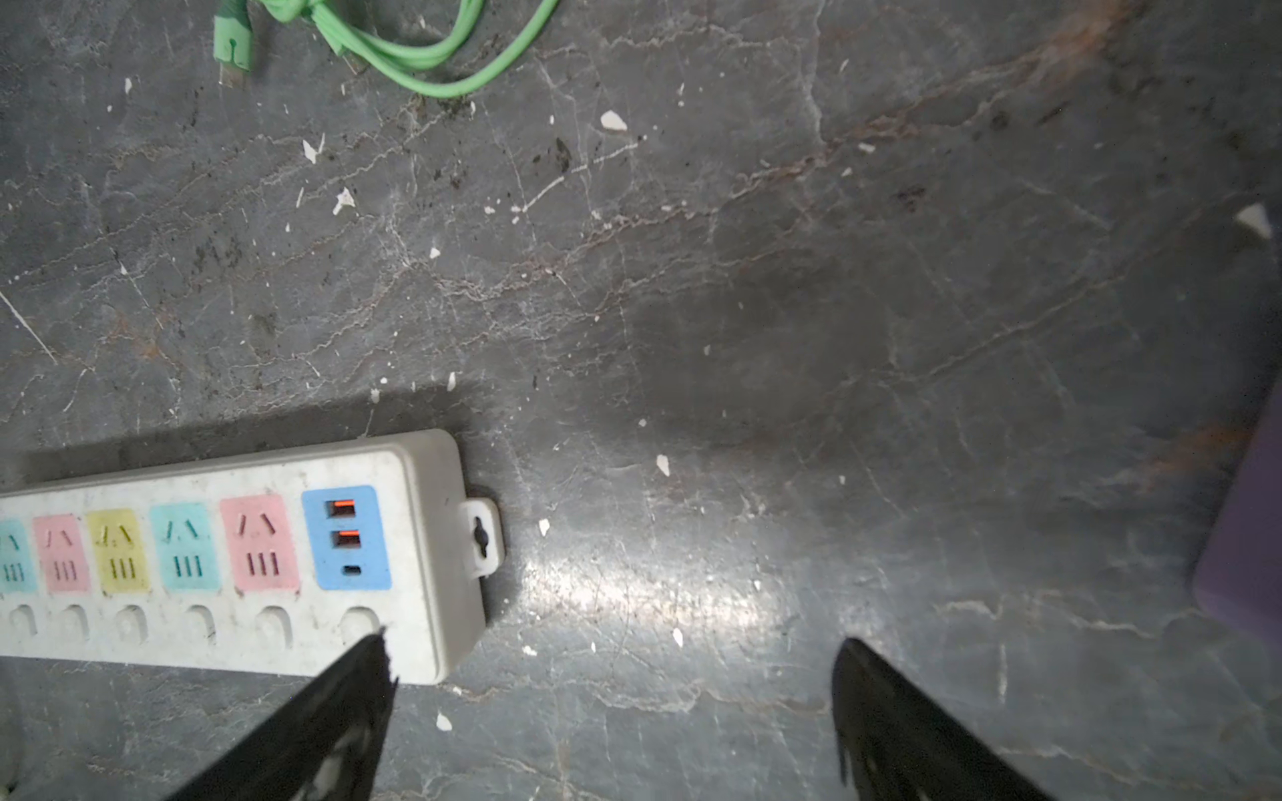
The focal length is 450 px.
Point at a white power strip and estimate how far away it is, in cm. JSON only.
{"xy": [238, 563], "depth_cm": 17.0}
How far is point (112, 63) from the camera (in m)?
0.205
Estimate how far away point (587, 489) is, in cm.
15.9
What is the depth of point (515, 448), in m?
0.166
